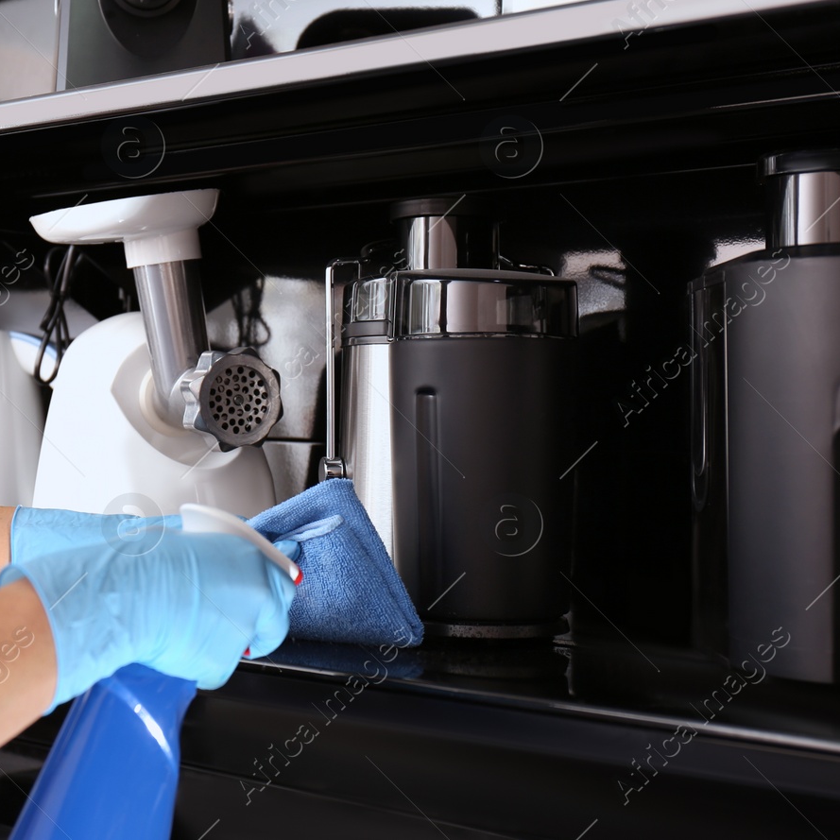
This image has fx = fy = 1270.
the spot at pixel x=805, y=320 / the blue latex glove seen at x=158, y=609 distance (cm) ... 49
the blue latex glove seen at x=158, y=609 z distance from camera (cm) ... 85
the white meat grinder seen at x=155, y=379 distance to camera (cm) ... 127
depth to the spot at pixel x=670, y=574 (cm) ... 118
